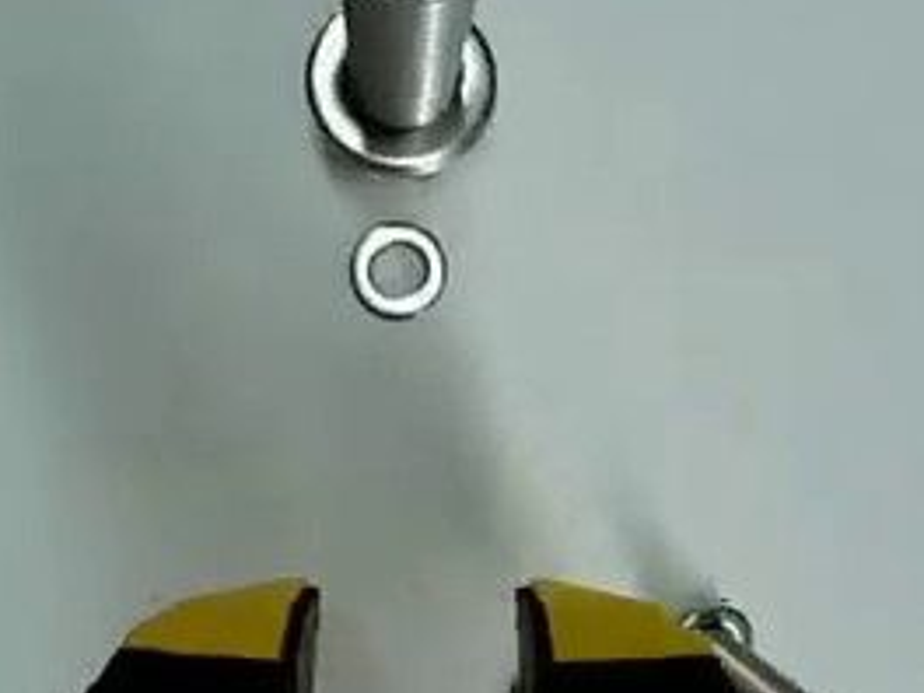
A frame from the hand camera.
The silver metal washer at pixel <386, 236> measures 0.8 inches across.
